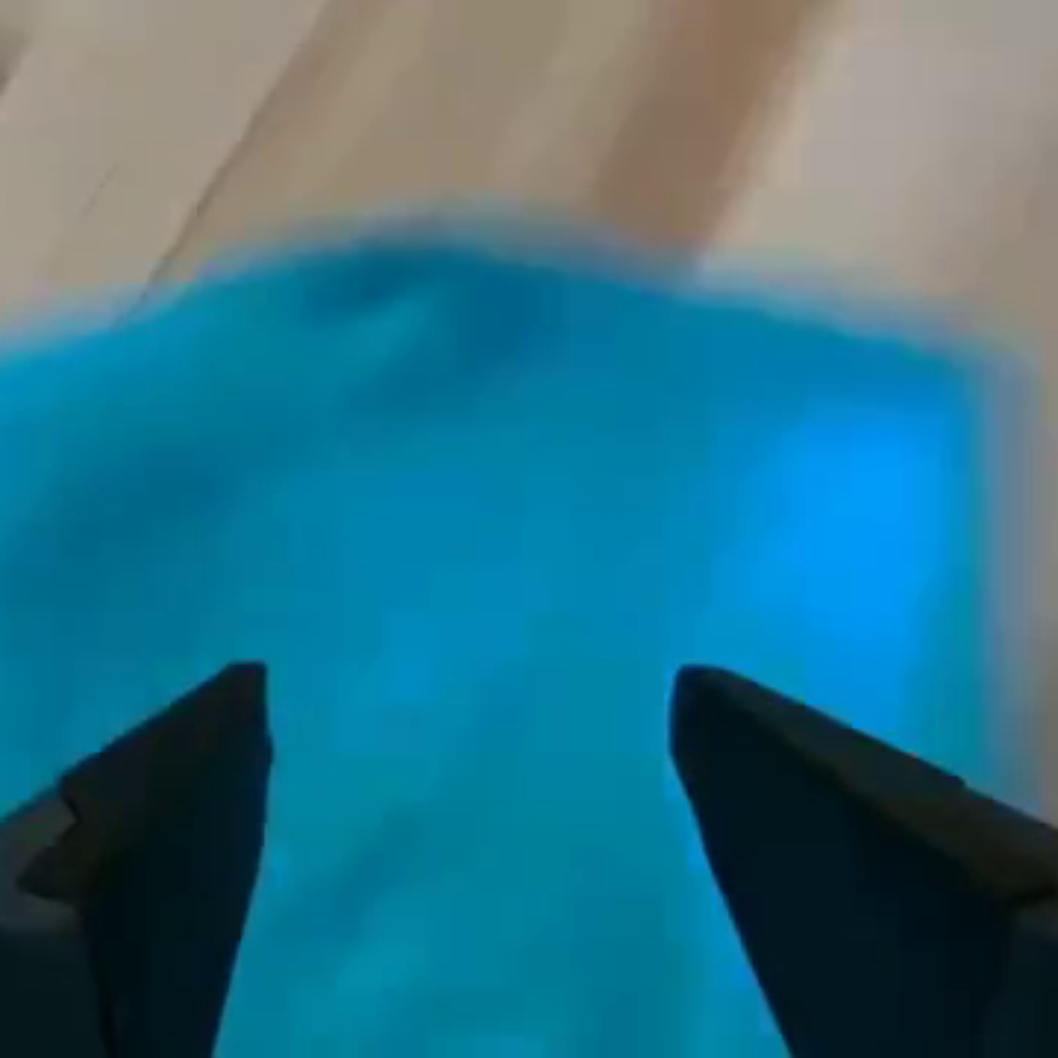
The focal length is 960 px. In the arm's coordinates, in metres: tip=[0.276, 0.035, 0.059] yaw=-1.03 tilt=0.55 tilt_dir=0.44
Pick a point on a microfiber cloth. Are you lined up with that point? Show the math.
Microfiber cloth: at (477, 474)
Spot straight below the gripper: (425, 714)
Offset right in the picture ≈ 0.012 m
Offset up in the picture ≈ 0.047 m
Picture right, in the arm's axes = (cos(yaw), sin(yaw)) = (cos(-1.03), sin(-1.03)) = (0.515, -0.857)
Picture up, in the arm's axes = (-sin(yaw), cos(yaw)) = (0.857, 0.515)
Move = offset right * picture right + offset up * picture up = 0.012 * (0.515, -0.857) + 0.047 * (0.857, 0.515) = (0.046, 0.014) m
Goal = tip + move = (0.276, 0.035) + (0.046, 0.014) = (0.322, 0.049) m
Distance to move = sqrt(0.046^2 + 0.014^2) = 0.048 m
Lined up (within 0.02 m)? 0.048 >= 0.02, so no
